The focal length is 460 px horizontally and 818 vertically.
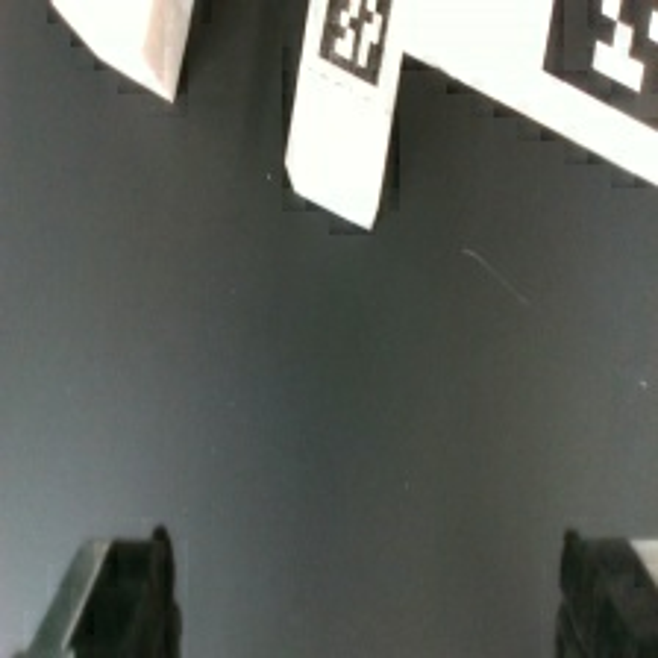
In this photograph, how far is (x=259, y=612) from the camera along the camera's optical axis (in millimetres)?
177

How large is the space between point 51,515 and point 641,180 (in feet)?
0.774

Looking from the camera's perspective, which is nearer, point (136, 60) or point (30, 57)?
point (136, 60)

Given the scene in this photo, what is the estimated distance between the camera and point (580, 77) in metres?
0.176

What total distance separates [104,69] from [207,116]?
4.1cm

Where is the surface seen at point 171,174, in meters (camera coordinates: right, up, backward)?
(-0.062, 0.032, -0.179)

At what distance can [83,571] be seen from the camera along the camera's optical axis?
0.074m

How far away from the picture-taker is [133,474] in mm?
178

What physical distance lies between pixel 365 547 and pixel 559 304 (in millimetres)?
90

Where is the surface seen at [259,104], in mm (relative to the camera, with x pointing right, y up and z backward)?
(-28, 47, -178)

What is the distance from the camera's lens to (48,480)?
178 mm

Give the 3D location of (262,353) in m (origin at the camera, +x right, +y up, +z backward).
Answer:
(-0.027, -0.007, -0.178)

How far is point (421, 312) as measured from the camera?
177 millimetres

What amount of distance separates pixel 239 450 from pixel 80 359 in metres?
0.064

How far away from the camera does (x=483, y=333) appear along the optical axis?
17.7 centimetres

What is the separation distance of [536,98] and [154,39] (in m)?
0.138

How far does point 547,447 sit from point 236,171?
13.2cm

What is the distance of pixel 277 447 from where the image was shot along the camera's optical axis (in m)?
0.178

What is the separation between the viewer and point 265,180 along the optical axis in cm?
17.8

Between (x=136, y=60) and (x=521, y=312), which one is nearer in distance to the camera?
(x=136, y=60)
